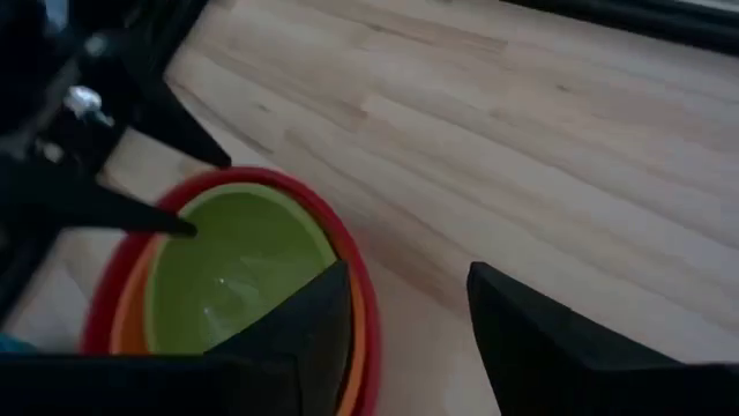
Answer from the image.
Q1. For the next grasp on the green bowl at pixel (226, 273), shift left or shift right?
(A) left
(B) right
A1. A

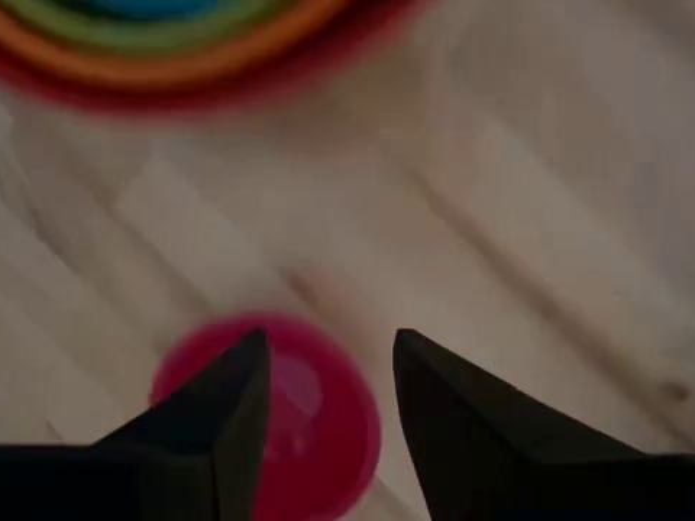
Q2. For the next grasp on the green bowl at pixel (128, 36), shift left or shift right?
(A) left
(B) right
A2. A

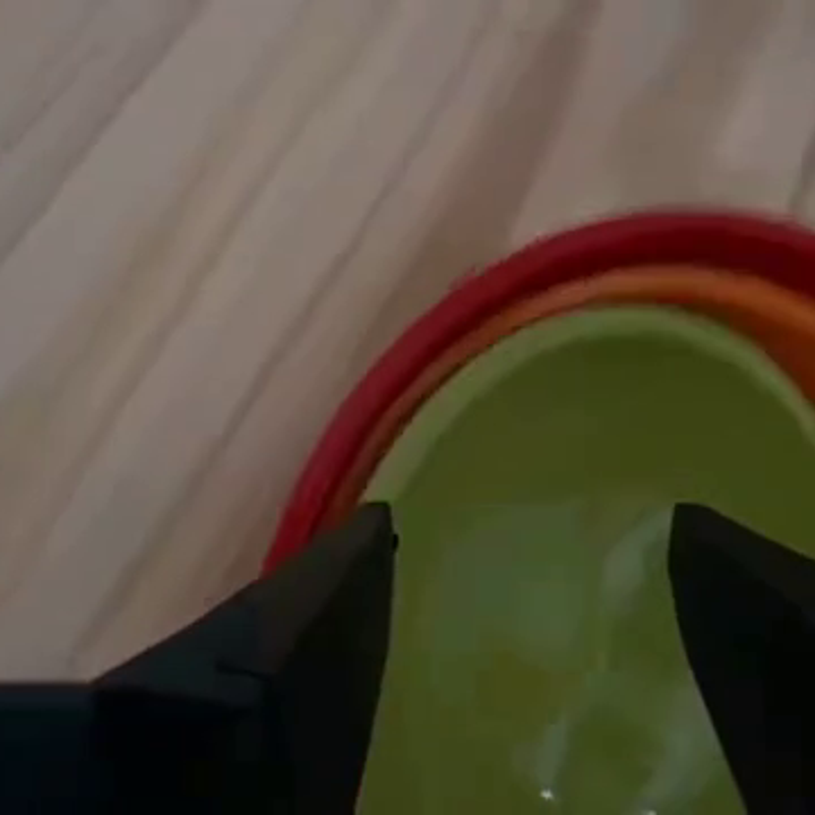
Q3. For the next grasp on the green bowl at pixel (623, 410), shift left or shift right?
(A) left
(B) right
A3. B

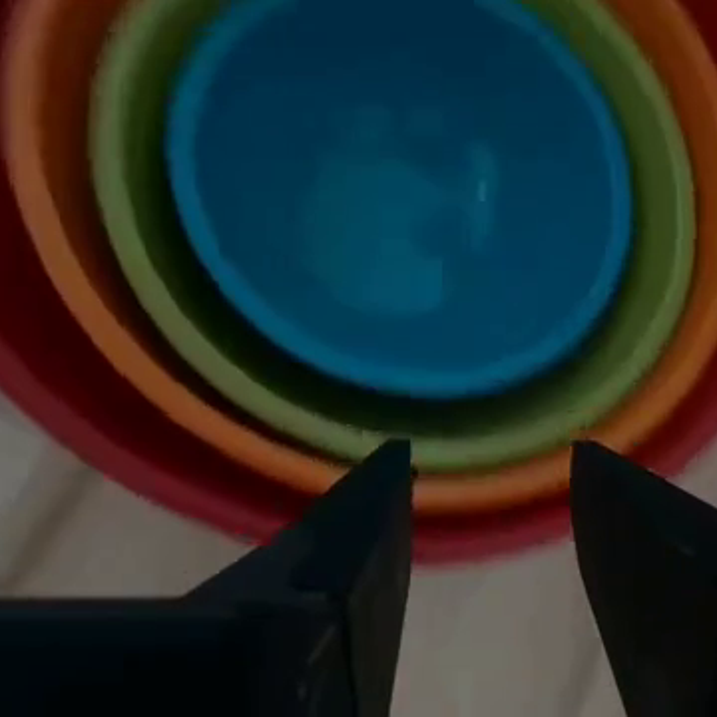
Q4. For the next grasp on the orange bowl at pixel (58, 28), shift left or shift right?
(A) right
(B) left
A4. B

